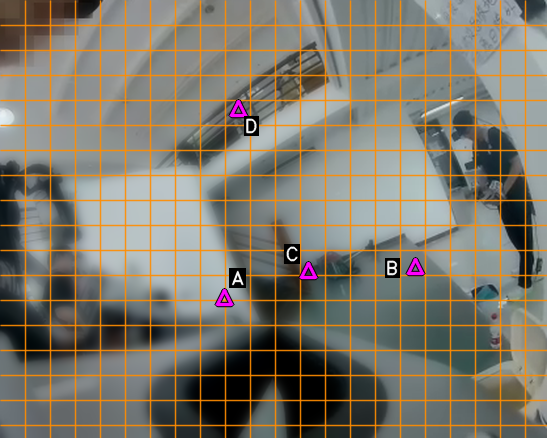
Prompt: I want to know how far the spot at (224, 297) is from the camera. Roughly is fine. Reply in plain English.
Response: About 1.8m.

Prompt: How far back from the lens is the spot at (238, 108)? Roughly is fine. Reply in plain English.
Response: Close to 3.4m.

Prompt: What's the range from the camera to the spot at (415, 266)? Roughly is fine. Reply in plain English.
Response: Roughly 2.2m.

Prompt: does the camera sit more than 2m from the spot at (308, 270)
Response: Yes.

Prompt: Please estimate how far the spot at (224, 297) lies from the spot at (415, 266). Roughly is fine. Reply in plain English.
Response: I get 2.3m.

